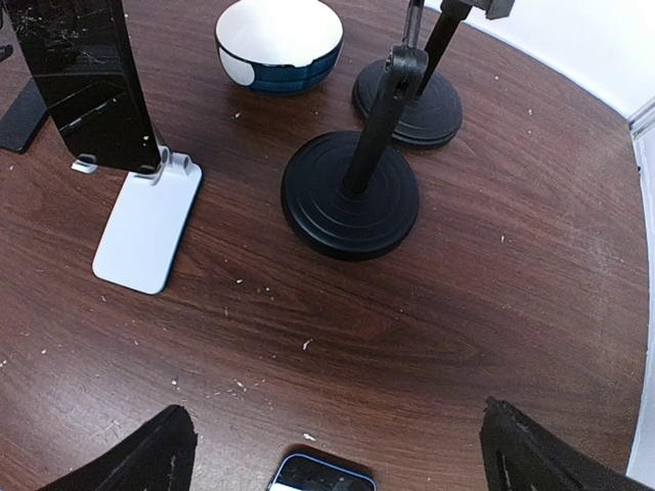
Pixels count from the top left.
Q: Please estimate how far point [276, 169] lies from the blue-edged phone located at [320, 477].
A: Going straight from point [276, 169] to the blue-edged phone located at [320, 477] covers 240 mm.
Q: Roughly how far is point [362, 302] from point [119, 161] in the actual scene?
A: Point [362, 302] and point [119, 161] sit about 193 mm from each other.
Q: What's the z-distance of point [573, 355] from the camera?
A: Point [573, 355] sits 266 mm from the camera.
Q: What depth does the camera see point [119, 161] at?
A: Along the camera's viewing axis, point [119, 161] is 174 mm out.
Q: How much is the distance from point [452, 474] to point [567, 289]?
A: The vector from point [452, 474] to point [567, 289] has a length of 203 mm.
